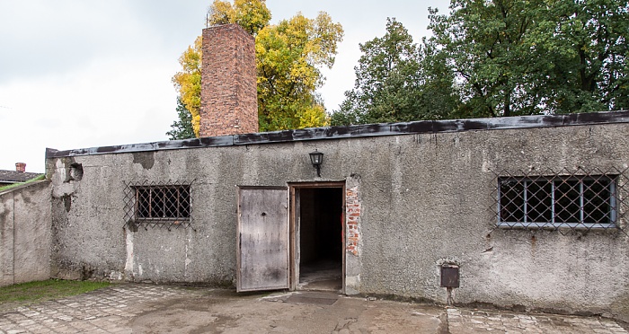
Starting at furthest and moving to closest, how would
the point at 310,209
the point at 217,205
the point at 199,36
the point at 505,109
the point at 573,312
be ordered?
1. the point at 199,36
2. the point at 505,109
3. the point at 310,209
4. the point at 217,205
5. the point at 573,312

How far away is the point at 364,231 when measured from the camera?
606 centimetres

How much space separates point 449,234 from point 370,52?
15.7 m

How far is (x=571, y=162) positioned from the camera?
16.6ft

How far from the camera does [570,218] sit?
5.12 meters

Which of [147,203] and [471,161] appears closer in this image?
[471,161]

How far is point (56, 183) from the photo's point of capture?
8.24 meters

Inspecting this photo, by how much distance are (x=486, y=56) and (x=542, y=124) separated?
1293 cm

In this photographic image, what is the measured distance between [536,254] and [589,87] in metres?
13.1

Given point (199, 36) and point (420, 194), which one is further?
point (199, 36)

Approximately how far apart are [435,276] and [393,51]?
1572 cm

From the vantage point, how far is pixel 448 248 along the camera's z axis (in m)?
5.59

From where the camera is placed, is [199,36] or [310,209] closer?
[310,209]

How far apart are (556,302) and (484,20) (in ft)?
46.2

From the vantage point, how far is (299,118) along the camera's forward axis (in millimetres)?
18203

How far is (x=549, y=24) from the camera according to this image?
13008 mm

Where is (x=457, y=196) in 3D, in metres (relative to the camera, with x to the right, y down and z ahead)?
(2.12, 0.43, 5.58)

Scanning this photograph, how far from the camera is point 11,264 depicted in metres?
7.48

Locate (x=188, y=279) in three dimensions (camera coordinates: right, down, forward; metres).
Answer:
(-2.37, 2.12, 7.09)

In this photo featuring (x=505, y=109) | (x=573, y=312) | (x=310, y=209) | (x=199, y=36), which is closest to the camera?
(x=573, y=312)

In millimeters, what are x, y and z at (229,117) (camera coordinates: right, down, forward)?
(-2131, -1251, 9469)

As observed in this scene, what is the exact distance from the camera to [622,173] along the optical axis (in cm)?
486

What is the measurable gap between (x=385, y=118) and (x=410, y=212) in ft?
40.1
